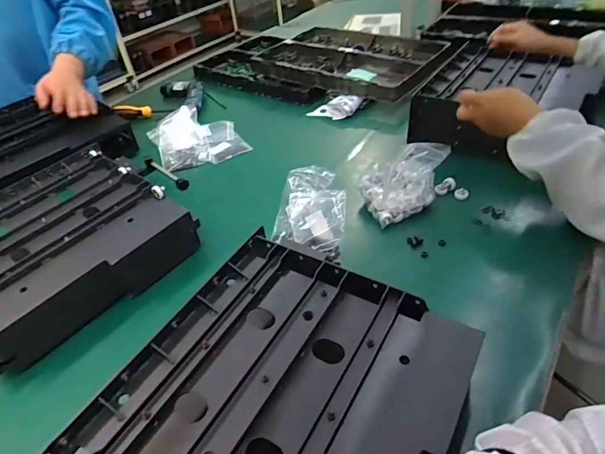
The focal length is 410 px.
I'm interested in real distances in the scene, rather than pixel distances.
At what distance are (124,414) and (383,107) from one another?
0.892 m

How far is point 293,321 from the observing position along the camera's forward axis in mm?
460

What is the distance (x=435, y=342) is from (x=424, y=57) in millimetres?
967

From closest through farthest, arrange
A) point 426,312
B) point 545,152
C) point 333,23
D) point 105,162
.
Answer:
point 426,312 → point 545,152 → point 105,162 → point 333,23

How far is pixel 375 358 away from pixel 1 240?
0.603 meters

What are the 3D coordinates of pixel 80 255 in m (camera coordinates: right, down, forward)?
(-0.325, 0.043, 0.601)

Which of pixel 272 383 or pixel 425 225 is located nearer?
pixel 272 383

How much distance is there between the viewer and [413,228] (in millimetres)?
695

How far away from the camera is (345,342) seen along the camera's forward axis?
0.433 meters

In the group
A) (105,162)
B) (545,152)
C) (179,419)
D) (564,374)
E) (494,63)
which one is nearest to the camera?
(179,419)

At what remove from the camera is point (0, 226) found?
2.198ft

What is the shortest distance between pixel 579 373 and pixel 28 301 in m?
1.172

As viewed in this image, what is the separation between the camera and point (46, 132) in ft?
3.026

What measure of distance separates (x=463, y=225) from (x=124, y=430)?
0.546 meters

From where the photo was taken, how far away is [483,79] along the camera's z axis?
0.873 m

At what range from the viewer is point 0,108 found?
3.398 feet

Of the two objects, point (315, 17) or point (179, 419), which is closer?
point (179, 419)

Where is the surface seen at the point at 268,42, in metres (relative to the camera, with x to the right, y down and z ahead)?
(-0.118, -0.651, 1.460)

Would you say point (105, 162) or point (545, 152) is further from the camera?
point (105, 162)

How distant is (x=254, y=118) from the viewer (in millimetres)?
1132

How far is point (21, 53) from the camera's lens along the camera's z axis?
1.021 metres

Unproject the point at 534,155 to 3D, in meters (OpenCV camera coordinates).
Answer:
(0.338, -0.104, 0.604)

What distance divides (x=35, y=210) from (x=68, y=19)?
58.8 cm
